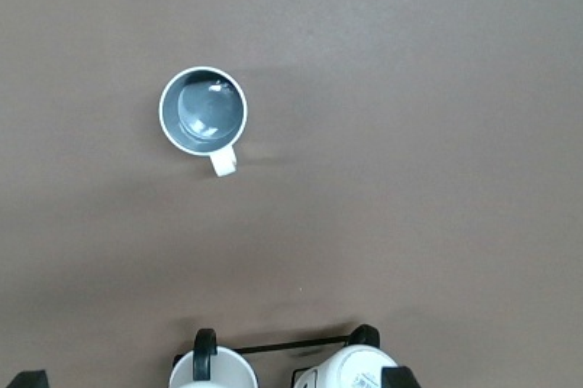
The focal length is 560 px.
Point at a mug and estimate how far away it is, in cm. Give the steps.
Pixel: (202, 103)
Edges: (159, 109), (243, 127)
Size in the image = √((243 − 159)² + (127 − 109)²) = 86 px
Physical size ≈ 8.9 cm
Distance = focal length × physical size ÷ size in the image = 560 × 8.9 ÷ 86 = 58.0 cm
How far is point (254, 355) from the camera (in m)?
0.66
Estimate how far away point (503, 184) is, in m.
0.62
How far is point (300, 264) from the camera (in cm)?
64.2
